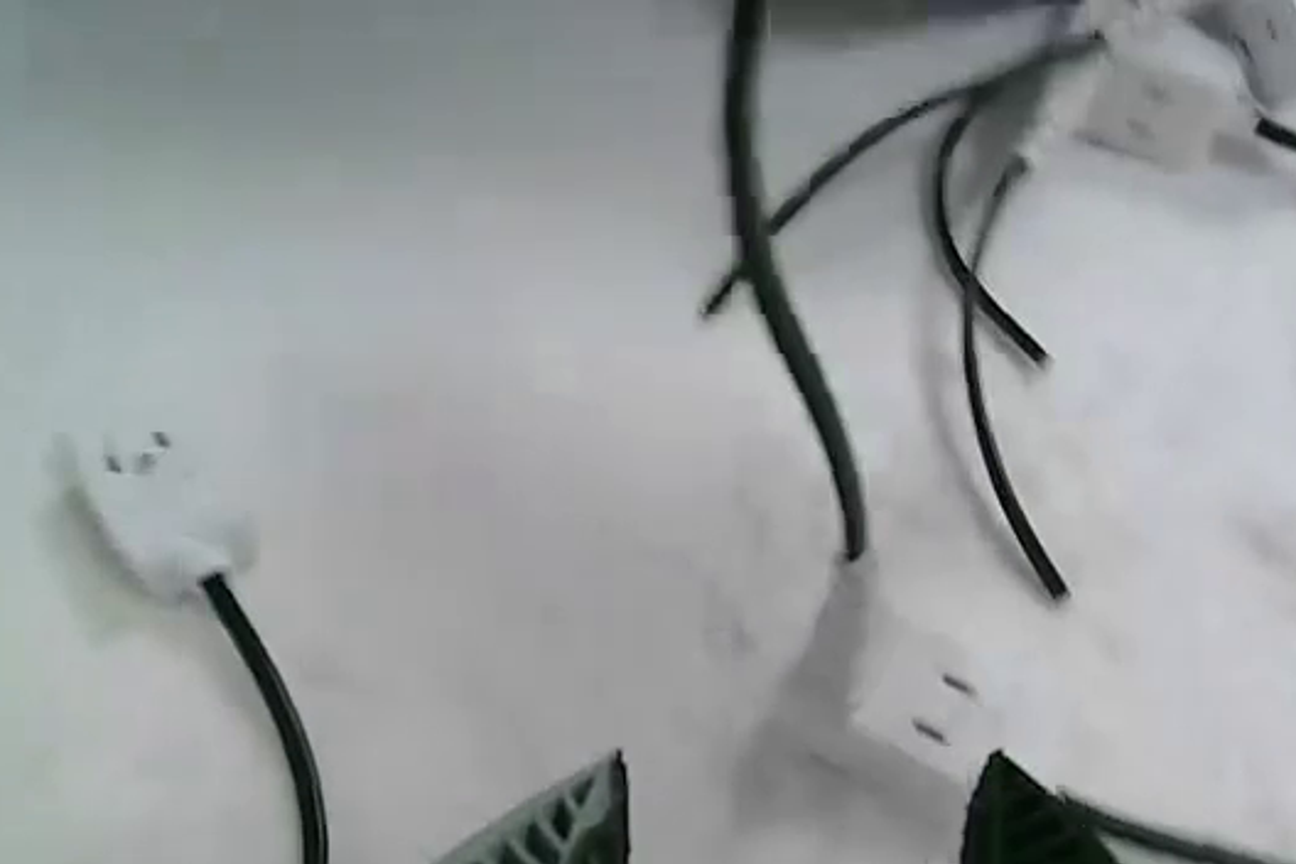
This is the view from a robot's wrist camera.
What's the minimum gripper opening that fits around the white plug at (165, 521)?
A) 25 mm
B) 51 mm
A)
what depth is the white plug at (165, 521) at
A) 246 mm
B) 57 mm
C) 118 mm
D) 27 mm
A)
